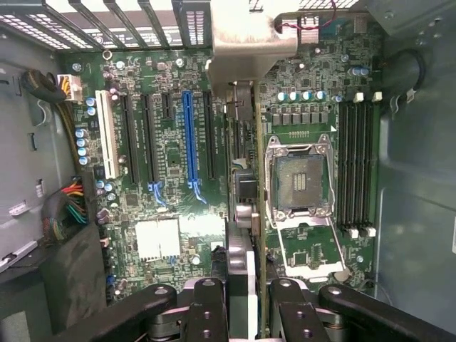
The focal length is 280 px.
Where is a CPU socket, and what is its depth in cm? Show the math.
Position in the image: (298, 169)
Edge pixels: (298, 144), (301, 223)
Size in the image = sqrt((301 - 298)^2 + (223 - 144)^2) = 79 px
True size ≈ 8.5 cm
Depth = focal length * true size / size in the image = 280 * 8.5 / 79 = 30.1 cm
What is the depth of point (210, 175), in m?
0.291
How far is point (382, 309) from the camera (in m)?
0.088
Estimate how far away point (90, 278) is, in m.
0.252
